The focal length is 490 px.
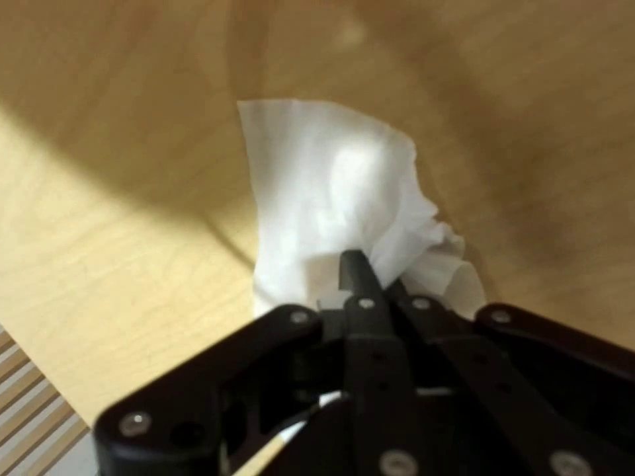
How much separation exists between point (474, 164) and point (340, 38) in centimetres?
5.5

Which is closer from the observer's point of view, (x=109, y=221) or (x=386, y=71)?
(x=386, y=71)

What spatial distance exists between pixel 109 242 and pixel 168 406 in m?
0.19

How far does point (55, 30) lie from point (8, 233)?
16.5 cm

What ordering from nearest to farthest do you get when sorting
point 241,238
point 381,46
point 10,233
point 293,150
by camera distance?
point 381,46 → point 293,150 → point 241,238 → point 10,233

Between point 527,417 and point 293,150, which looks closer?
point 527,417

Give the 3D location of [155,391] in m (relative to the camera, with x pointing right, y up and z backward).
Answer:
(-0.031, -0.030, -0.092)

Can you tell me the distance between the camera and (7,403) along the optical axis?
3.071ft

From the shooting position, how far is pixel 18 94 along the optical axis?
0.23m

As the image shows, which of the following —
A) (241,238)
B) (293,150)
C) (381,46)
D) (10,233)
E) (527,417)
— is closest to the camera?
(527,417)

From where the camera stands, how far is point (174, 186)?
211 millimetres

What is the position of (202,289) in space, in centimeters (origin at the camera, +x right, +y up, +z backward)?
(-5.8, -2.6, -24.1)

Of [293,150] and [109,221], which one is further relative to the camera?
[109,221]

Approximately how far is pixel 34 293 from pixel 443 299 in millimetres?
297

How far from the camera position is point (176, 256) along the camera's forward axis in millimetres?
236

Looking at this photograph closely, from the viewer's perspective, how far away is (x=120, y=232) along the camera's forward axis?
247 mm

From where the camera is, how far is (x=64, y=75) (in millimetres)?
206

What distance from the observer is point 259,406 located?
0.11 meters

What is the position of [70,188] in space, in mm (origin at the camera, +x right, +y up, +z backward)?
(-130, 26, -247)

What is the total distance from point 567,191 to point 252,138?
102mm

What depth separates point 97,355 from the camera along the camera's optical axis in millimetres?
335

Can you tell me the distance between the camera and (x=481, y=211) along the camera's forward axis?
15.5 centimetres

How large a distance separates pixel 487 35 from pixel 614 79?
0.03 meters
